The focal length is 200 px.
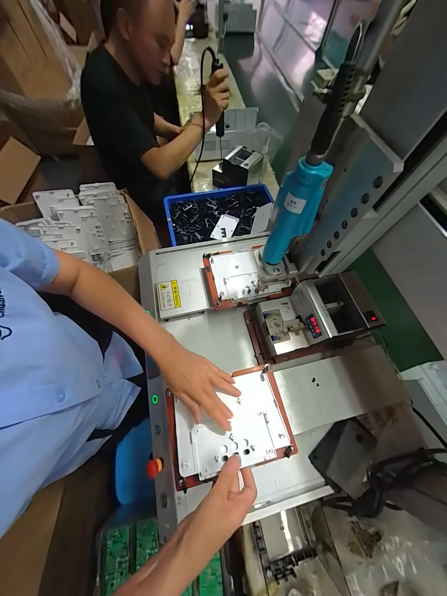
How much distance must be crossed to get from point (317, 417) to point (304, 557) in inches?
12.31

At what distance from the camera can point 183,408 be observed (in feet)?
1.232

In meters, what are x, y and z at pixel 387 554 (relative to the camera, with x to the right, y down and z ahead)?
(0.268, 0.419, 0.326)

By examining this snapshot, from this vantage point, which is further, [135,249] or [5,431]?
[135,249]

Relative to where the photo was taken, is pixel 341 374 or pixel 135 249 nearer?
pixel 341 374

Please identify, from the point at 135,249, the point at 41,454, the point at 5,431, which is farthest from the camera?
the point at 135,249

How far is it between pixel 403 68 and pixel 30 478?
50.5cm

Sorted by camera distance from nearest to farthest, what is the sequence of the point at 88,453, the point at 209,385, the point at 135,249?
the point at 209,385
the point at 88,453
the point at 135,249

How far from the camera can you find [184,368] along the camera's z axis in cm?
34.9

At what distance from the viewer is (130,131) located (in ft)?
2.511

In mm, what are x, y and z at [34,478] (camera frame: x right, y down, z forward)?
(-187, 178, 197)

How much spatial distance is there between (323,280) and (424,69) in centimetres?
30.4

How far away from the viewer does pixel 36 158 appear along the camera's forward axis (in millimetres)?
1626

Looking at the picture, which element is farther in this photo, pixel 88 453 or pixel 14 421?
pixel 88 453

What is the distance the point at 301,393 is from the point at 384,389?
18.3 centimetres

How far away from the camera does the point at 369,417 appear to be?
433mm

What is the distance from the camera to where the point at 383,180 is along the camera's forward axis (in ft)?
0.598

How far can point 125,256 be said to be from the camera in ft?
2.834

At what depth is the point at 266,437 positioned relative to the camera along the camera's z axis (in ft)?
1.135

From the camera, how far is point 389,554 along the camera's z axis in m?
0.325

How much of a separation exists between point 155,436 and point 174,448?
0.106m

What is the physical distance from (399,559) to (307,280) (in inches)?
18.86

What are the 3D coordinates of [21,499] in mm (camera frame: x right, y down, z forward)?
(-189, 188, 186)
